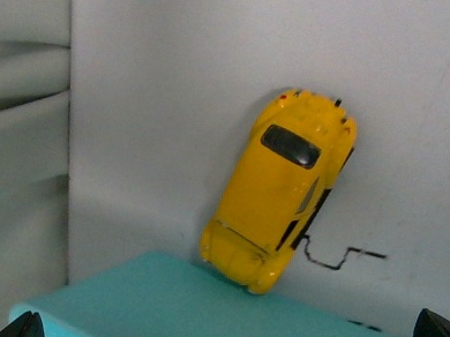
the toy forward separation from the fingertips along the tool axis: 0.11 metres
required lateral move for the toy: right
